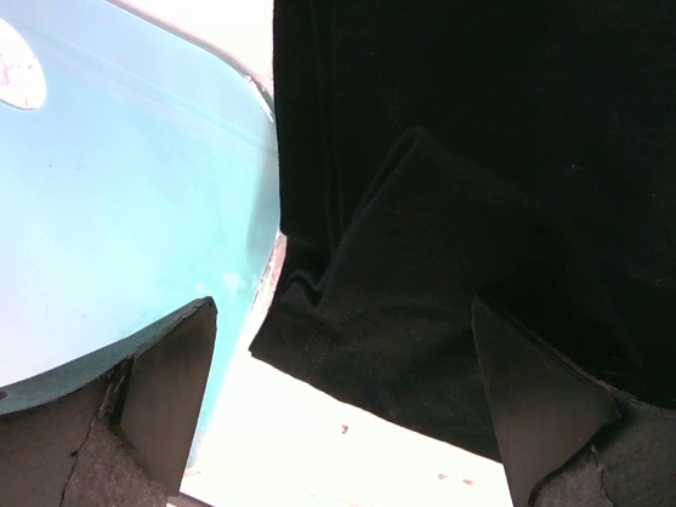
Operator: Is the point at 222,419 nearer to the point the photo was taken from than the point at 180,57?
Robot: no
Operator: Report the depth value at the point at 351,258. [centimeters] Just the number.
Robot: 13.7
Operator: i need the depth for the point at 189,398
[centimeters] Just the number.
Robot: 12.5
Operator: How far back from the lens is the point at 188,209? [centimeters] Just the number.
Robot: 16.3
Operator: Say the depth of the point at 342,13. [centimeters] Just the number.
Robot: 10.3
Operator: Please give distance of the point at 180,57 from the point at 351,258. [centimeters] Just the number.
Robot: 7.2
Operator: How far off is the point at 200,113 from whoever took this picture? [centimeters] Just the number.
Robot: 13.7
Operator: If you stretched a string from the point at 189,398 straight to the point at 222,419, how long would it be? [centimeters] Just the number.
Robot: 14.2
